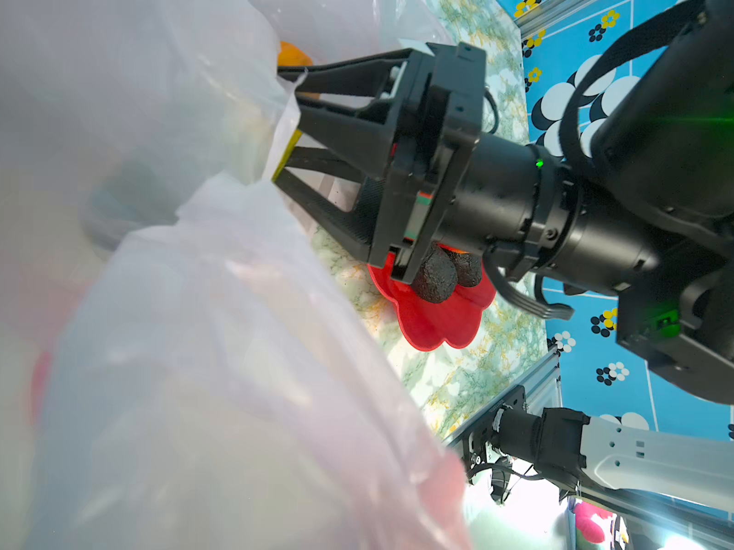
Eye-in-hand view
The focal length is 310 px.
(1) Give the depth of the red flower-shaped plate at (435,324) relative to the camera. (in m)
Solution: 0.362 m.
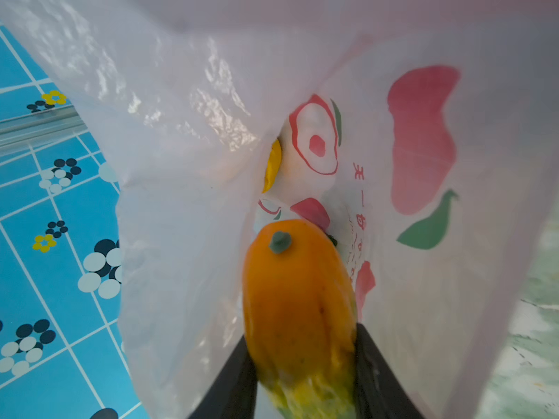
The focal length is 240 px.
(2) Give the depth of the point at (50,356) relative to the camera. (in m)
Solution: 0.458 m.
